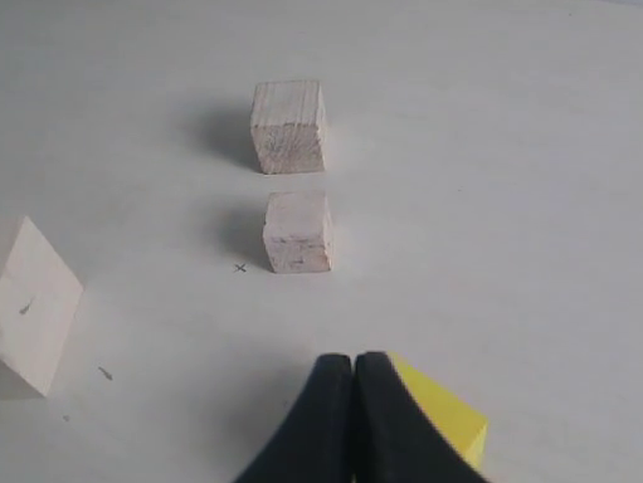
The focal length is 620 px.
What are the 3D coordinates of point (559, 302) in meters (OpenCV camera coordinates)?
(0.146, 0.037, 0.379)

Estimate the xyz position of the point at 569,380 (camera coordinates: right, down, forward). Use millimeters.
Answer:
(140, 78, 349)

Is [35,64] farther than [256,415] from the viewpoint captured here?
Yes

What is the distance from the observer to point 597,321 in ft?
1.207

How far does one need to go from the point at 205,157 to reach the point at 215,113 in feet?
0.171

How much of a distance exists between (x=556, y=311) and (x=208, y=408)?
0.217 meters

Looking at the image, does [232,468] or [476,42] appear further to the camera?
[476,42]

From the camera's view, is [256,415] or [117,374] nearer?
[256,415]

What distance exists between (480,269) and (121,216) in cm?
26.6

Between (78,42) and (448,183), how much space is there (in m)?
0.403

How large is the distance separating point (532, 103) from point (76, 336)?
14.81 inches

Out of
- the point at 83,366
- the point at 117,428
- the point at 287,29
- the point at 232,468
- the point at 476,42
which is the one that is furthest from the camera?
the point at 287,29

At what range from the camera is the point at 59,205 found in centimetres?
48.9

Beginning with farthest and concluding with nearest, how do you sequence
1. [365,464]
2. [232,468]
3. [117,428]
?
1. [117,428]
2. [232,468]
3. [365,464]

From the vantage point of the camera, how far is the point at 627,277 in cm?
38.3

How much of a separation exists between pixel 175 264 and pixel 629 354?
29.5cm

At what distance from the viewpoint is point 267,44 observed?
579 mm

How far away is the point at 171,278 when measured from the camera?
43.2 centimetres

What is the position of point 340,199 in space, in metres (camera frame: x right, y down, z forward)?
(0.014, -0.031, 0.453)

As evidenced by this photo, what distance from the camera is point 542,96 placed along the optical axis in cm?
48.9

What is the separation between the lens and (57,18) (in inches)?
25.65

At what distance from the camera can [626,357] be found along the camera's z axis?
0.352 m

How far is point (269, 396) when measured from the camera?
1.214 ft
